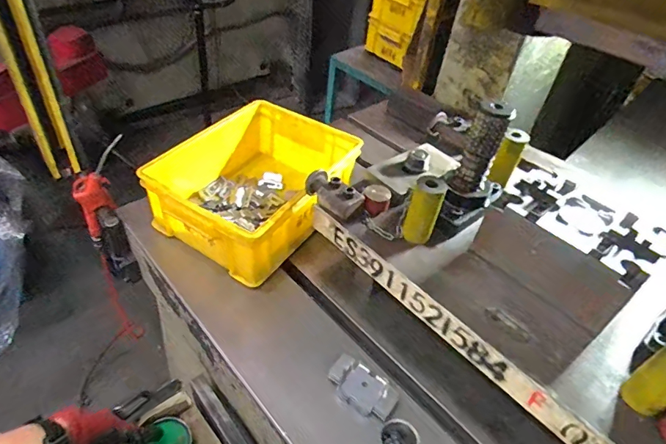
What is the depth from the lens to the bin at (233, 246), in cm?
82.9
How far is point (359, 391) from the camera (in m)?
0.583
